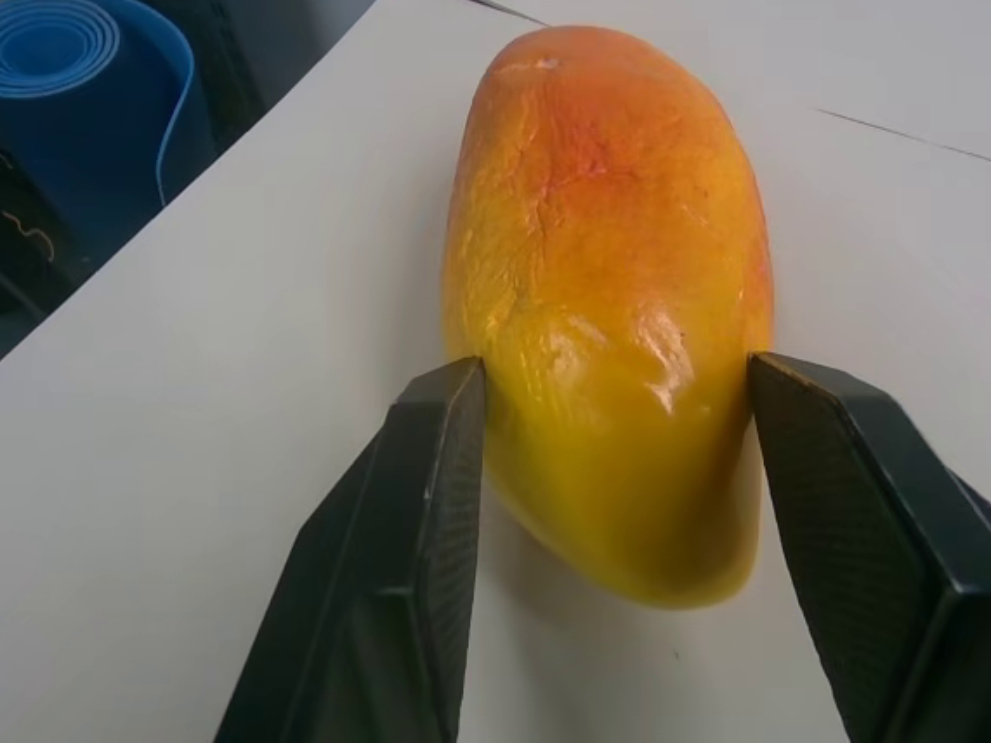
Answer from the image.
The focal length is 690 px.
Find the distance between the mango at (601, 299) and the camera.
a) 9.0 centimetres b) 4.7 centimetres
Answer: a
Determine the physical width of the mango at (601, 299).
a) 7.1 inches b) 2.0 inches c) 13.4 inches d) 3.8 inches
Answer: b
